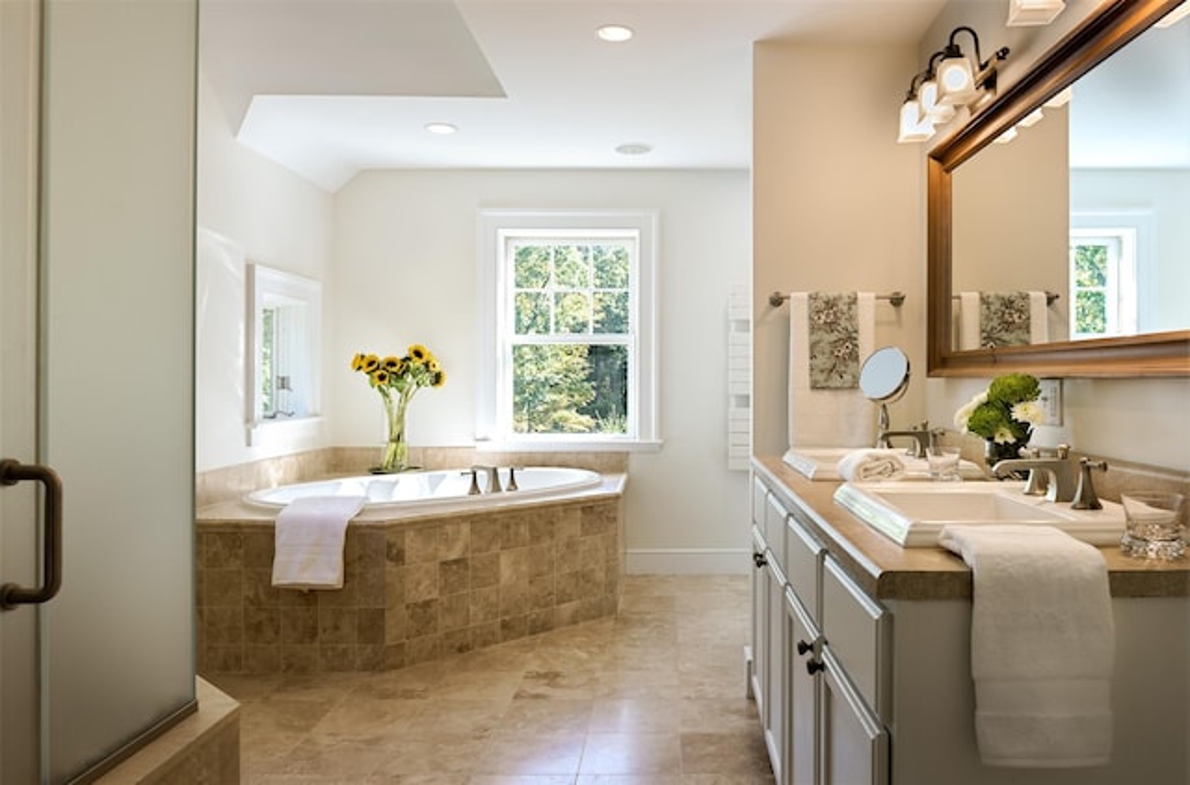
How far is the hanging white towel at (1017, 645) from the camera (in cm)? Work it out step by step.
Opposite edges: (1021, 525), (1047, 767)
True size: about 31.9 cm
Size in pixels = sqrt((1047 - 1021)^2 + (767 - 525)^2) = 243 px
Focal length: about 800 px
Depth = focal length * true size / size in pixels = 800 * 31.9 / 243 = 105.0 cm
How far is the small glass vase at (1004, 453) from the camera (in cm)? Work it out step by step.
Opposite edges: (984, 443), (1028, 443)
True size: about 10.3 cm
Size in pixels = 1028 - 984 = 44 px
Depth = focal length * true size / size in pixels = 800 * 10.3 / 44 = 187.3 cm
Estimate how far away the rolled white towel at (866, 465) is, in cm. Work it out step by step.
Opposite edges: (836, 467), (904, 464)
True size: about 16.6 cm
Size in pixels = sqrt((904 - 836)^2 + (467 - 464)^2) = 68 px
Depth = focal length * true size / size in pixels = 800 * 16.6 / 68 = 195.3 cm
